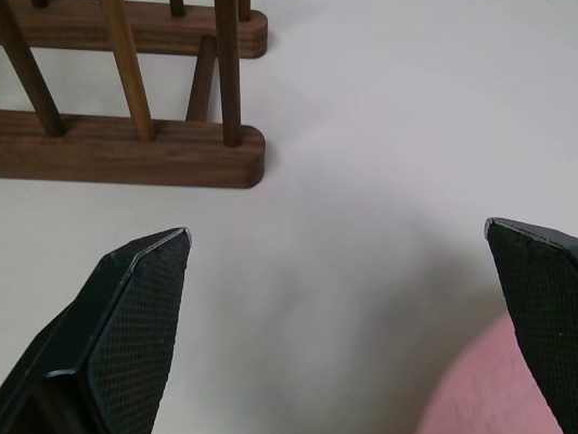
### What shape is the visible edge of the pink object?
Its visible edge is a smooth, rounded curve.

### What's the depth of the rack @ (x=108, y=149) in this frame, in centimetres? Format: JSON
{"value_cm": 18.4}

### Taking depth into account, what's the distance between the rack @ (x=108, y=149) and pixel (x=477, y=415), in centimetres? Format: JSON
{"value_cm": 17.4}

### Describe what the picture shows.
A dark brown wooden rack and part of a pink object are on a white surface, with two black textured gripper fingers reaching in from the left and right.

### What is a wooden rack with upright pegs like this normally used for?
It is normally used to hold things such as plates upright.

